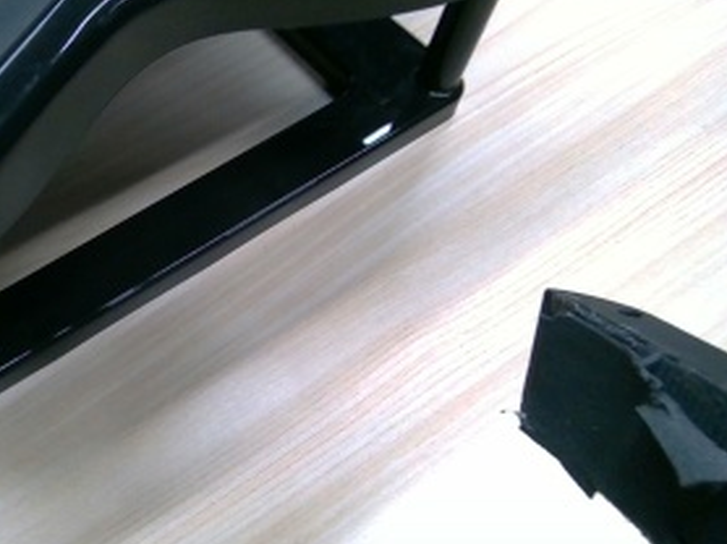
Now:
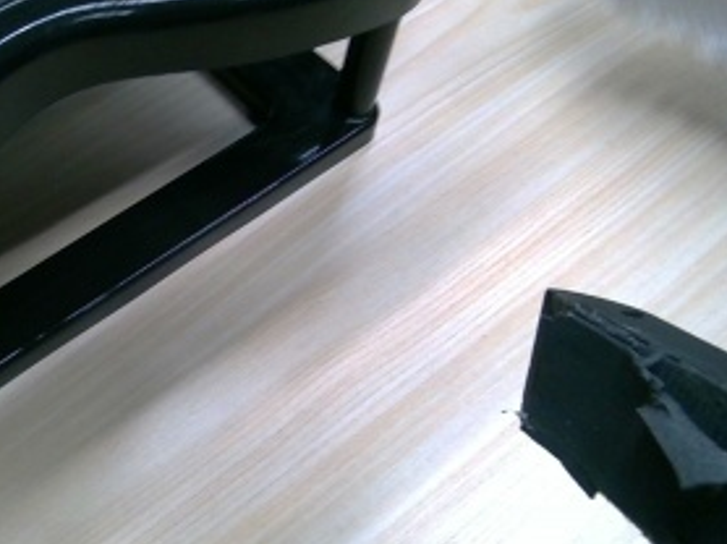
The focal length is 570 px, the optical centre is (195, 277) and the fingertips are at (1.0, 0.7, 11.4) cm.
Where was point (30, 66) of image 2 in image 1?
[155, 10]
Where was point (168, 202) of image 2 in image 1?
[248, 169]
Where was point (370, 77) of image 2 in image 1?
[460, 49]
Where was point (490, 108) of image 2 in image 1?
[577, 88]
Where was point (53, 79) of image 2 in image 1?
[175, 26]
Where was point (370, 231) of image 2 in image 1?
[450, 208]
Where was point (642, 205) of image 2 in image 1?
out of view
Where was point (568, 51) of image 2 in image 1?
[663, 30]
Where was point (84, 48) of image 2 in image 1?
out of view
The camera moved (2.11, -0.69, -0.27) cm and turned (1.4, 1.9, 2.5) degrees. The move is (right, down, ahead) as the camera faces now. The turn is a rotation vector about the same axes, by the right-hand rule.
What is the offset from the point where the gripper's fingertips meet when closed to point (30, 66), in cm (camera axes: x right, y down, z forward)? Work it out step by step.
Same point in image 1: (155, 10)
Lens distortion: small
Corrected for the turn = (155, 10) rotated by (-1.4, -1.9, -2.5) degrees = (125, 28)
Disparity in x = 125 − 30 = 95 px
Pixels from centre = 125 − 195 = -70 px
Depth = (focal length × move right − pixels from centre × move ahead) ÷ disparity = (570 × 2.11 − (-70) × (-0.27)) ÷ 95 = (1202.7 − 18.9) ÷ 95 = 1183.8 ÷ 95 = 12.5 cm
Right of the camera = (x − centre x) × depth ÷ focal length = (30 − 195) × 12.5 ÷ 570 = -3.6 cm
Down from the camera = (y − centre y) × depth ÷ focal length = (66 − 277) × 12.5 ÷ 570 = -4.6 cm
Offset = (right, down, depth) − fingertips = (-3.6, -4.6, 12.5) − (1.0, 0.7, 11.4) = (-4.6, -5.3, 1.1) cm
Between the fingers? no
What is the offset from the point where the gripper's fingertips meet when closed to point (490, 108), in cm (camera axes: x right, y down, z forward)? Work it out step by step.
Same point in image 1: (577, 88)
Lens distortion: small
Corrected for the turn = (577, 88) rotated by (-1.4, -1.9, -2.5) degrees = (539, 92)
Disparity in x = 539 − 490 = 49 px
Pixels from centre = 539 − 195 = 344 px
Depth = (focal length × move right − pixels from centre × move ahead) ÷ disparity = (570 × 2.11 − 344 × (-0.27)) ÷ 49 = (1202.7 − (-92.88)) ÷ 49 = 1295.58 ÷ 49 = 26.4 cm
Right of the camera = (x − centre x) × depth ÷ focal length = (490 − 195) × 26.4 ÷ 570 = 13.7 cm
Down from the camera = (y − centre y) × depth ÷ focal length = (108 − 277) × 26.4 ÷ 570 = -7.8 cm
Offset = (right, down, depth) − fingertips = (13.7, -7.8, 26.4) − (1.0, 0.7, 11.4) = (12.7, -8.5, 15.0) cm
Between the fingers? no
